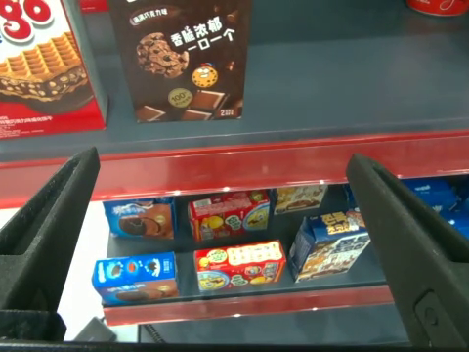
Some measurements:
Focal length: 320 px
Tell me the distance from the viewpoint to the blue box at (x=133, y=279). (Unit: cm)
47
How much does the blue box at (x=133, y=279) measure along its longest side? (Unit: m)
0.12
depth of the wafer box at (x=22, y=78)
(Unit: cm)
21
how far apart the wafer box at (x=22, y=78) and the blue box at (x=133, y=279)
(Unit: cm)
34
